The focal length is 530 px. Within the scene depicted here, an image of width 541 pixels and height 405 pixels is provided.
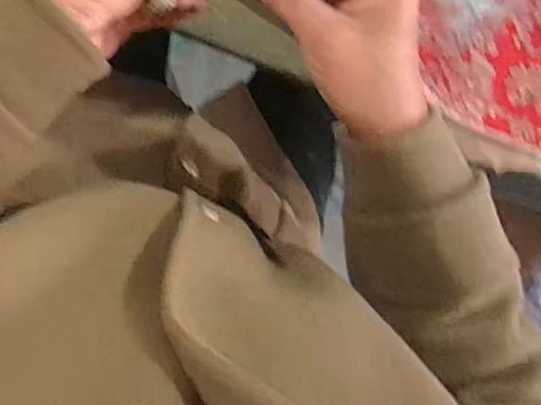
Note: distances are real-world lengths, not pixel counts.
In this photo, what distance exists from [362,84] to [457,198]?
0.081 meters

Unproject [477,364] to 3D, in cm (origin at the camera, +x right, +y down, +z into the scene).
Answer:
(10.9, 8.3, 32.4)

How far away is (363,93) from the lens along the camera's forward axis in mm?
270

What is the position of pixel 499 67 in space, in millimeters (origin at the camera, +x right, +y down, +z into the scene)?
(177, -108, 428)

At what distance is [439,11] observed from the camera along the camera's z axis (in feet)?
1.330

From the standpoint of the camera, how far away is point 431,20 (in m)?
0.406

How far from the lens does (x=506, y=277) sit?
329 millimetres

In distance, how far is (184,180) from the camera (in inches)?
15.69

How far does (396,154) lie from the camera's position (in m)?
0.285

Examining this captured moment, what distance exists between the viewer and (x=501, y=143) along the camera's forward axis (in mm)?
431

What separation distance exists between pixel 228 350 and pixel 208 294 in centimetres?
2.6

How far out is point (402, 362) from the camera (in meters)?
0.266

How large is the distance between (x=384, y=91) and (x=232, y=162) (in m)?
0.182

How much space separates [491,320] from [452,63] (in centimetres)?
19.5

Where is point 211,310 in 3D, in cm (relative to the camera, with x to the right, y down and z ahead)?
(-2.7, 4.5, 24.1)

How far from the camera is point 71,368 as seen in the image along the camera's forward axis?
0.200m
